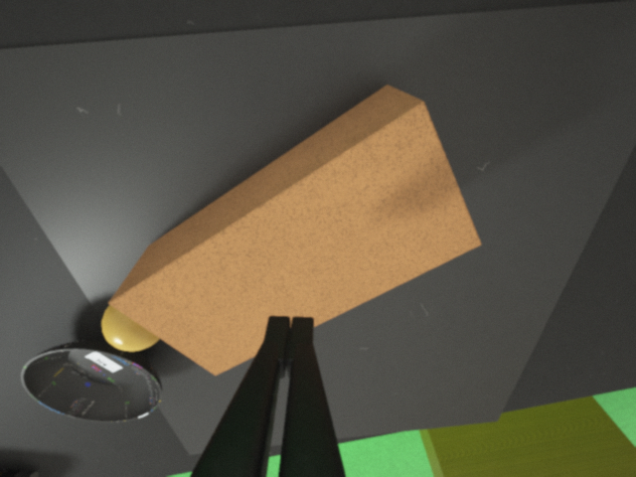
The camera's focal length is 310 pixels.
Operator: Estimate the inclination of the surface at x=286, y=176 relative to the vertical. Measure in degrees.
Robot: 0
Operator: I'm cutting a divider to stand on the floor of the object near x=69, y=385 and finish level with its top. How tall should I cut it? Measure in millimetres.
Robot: 23
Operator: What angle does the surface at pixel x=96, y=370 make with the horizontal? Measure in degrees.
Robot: 0
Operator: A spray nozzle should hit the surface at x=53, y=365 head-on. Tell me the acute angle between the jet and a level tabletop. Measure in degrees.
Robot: 46
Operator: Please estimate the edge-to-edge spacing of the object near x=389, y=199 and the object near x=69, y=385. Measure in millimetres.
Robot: 69
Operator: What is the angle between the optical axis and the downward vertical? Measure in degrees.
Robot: 33
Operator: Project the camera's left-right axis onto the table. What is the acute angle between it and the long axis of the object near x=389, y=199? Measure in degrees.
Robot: 32
